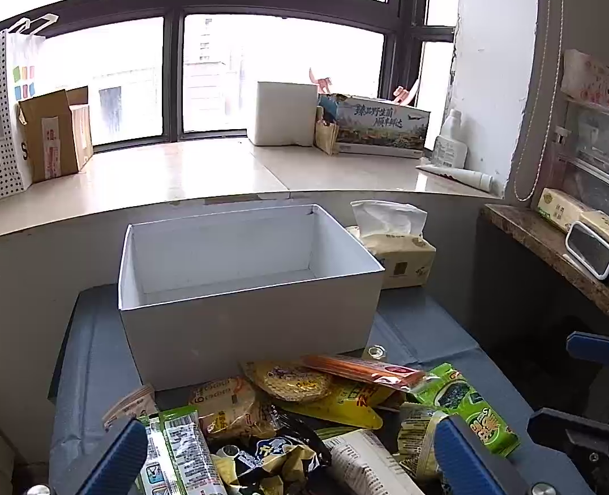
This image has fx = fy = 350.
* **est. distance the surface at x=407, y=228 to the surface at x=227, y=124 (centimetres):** 71.6
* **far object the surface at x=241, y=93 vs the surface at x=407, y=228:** surface at x=241, y=93
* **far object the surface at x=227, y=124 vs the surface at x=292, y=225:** surface at x=227, y=124
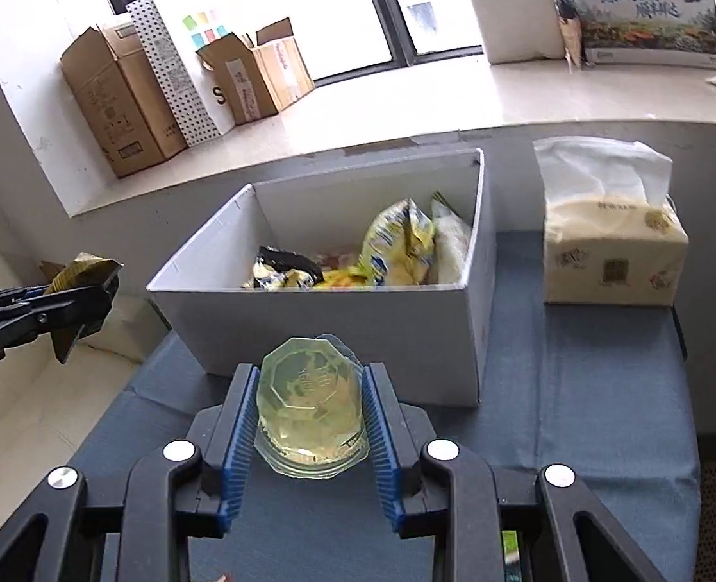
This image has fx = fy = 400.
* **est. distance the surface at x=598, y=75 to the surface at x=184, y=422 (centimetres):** 70.5
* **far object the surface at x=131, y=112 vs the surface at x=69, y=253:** surface at x=69, y=253
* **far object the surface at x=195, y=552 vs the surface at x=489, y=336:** surface at x=489, y=336
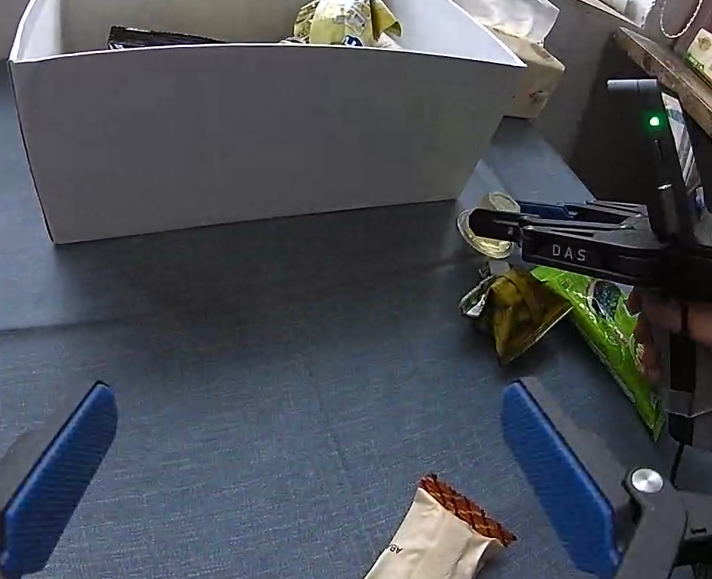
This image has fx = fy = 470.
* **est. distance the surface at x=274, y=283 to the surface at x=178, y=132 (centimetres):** 9.8
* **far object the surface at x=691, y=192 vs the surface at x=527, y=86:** surface at x=527, y=86
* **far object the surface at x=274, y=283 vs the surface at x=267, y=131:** surface at x=274, y=283
